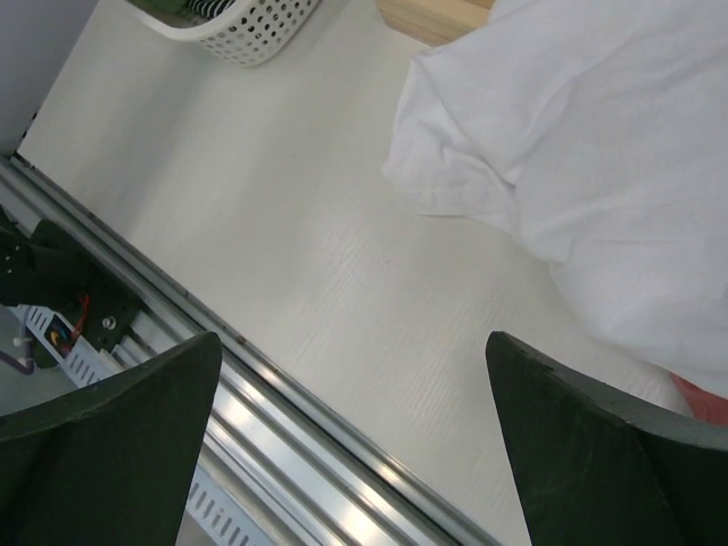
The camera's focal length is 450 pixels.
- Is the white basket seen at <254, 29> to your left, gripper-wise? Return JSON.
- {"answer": true}
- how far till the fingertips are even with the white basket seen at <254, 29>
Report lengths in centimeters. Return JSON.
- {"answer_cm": 34.3}
